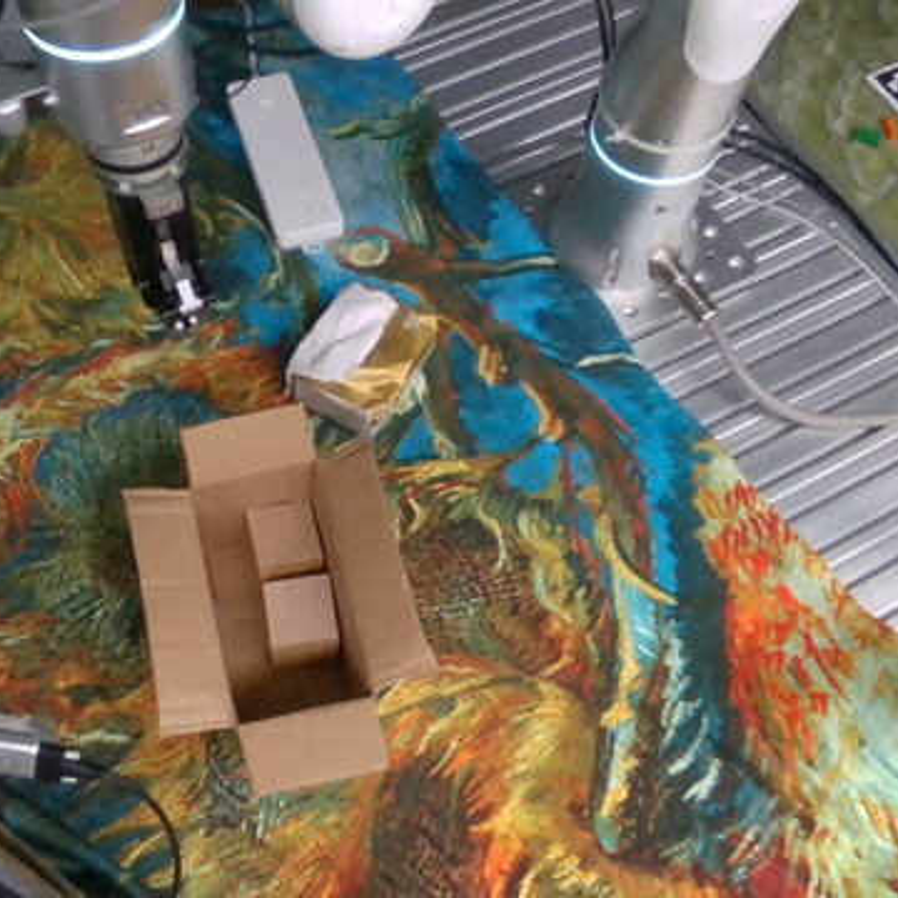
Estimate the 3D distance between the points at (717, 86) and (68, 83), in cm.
55.6
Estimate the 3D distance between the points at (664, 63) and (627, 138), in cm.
9.4
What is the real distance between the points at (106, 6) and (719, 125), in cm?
59.8
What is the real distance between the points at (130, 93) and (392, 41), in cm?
17.1
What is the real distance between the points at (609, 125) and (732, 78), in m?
0.122
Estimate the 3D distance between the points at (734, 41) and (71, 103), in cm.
53.3
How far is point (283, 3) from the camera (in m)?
0.644
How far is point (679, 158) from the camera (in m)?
1.050
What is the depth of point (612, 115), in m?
1.050
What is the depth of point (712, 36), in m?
0.910
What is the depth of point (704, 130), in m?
1.024
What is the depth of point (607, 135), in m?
1.071
